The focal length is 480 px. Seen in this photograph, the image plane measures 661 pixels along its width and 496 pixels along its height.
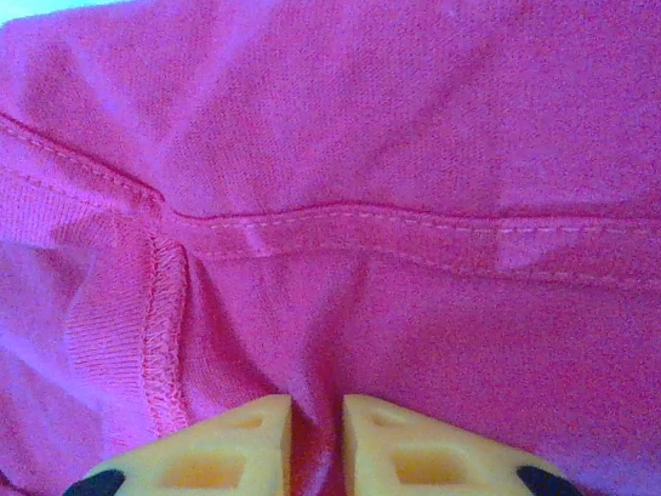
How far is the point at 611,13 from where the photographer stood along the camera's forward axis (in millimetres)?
63

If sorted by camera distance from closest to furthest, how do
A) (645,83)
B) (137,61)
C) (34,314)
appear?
(645,83)
(137,61)
(34,314)

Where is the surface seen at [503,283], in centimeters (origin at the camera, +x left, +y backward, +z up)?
(-2.6, -7.2, -0.5)

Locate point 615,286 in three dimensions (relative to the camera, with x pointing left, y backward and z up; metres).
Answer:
(-0.039, -0.067, -0.005)

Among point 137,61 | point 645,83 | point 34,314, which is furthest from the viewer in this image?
point 34,314

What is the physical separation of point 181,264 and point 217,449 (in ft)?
0.124

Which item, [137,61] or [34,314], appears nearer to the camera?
[137,61]

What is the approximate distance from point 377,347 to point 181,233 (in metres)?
0.042

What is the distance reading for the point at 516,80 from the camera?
0.219 feet

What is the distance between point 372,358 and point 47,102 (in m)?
0.082

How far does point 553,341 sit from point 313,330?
3.8cm

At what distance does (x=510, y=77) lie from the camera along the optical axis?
67 millimetres

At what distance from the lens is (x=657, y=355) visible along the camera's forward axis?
67 mm

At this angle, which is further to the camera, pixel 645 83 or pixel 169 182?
pixel 169 182

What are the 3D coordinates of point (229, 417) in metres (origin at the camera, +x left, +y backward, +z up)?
(0.017, -0.078, -0.028)

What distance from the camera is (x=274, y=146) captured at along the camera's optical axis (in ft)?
0.263

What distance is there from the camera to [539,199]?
68mm

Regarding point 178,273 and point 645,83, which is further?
point 178,273

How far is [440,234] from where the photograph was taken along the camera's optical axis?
0.241ft

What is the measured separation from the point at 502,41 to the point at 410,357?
0.049 m

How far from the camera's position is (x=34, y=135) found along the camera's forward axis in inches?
3.69

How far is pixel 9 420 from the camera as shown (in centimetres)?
13.2

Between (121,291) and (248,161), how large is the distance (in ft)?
0.127
